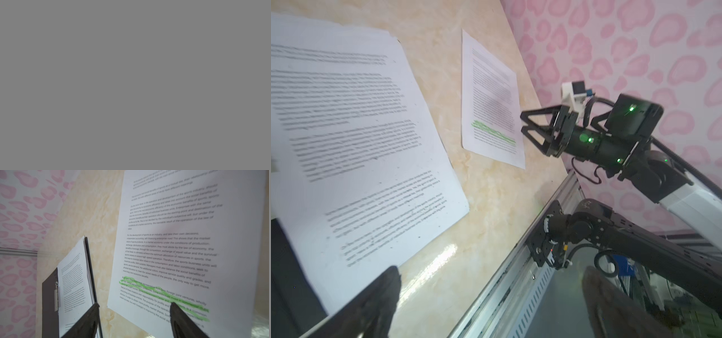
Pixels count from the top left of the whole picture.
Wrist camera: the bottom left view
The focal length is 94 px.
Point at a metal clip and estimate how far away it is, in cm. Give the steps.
Position in the image: (56, 296)
Opposite edges: (55, 281), (56, 311)
Apparent span = sqrt((56 - 55)^2 + (311 - 281)^2) = 30 px
Actual span: about 10.5 cm
Depth = focal length * actual span / apparent span = 94 * 10.5 / 30 = 32.9 cm
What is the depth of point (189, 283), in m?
0.126
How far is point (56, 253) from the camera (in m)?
0.446
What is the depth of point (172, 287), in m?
0.138
